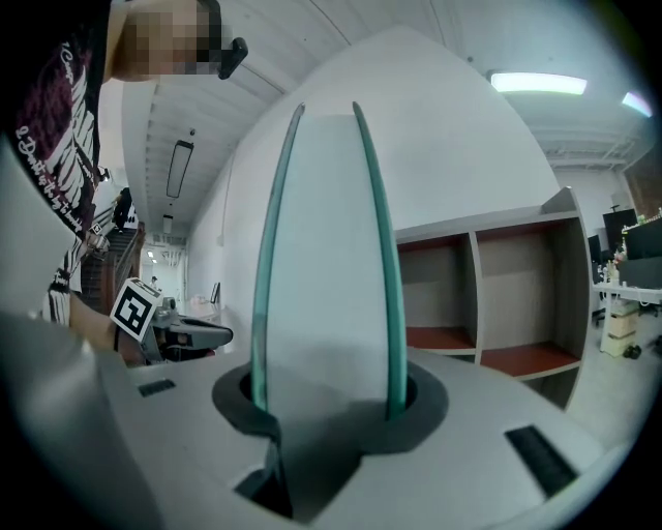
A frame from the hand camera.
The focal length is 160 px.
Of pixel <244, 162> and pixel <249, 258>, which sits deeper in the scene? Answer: pixel <244, 162>
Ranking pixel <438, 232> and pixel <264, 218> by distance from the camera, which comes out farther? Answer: pixel <264, 218>
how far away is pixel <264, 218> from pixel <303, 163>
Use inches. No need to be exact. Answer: 34 inches
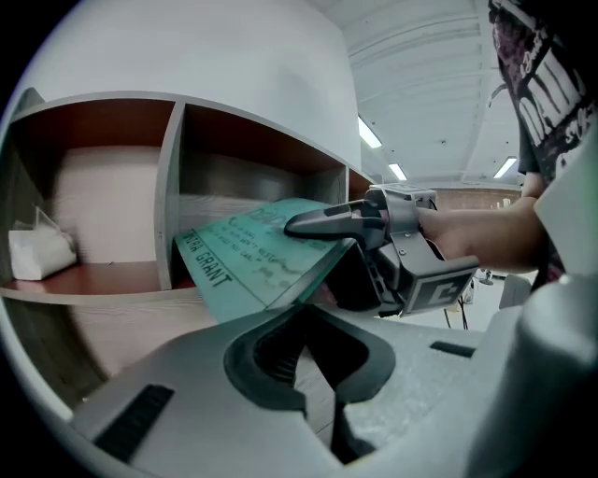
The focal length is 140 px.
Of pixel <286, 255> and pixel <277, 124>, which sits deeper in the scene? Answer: pixel <277, 124>
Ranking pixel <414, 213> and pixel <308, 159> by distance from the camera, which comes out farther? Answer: pixel <308, 159>
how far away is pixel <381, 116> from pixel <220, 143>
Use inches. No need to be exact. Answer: 104 inches
